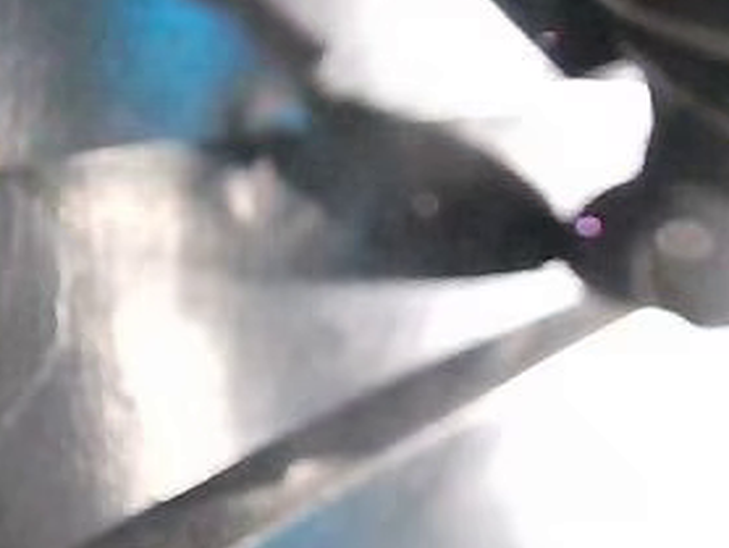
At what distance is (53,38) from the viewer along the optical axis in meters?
0.080

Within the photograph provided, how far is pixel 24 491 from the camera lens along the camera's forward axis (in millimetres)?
82

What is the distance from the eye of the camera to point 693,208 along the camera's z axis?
0.103 meters

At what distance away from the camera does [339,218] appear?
4.20 inches

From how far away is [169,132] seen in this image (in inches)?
3.56

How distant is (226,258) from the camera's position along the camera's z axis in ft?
0.315

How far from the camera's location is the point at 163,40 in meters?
0.087

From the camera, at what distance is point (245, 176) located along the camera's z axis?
3.84 inches
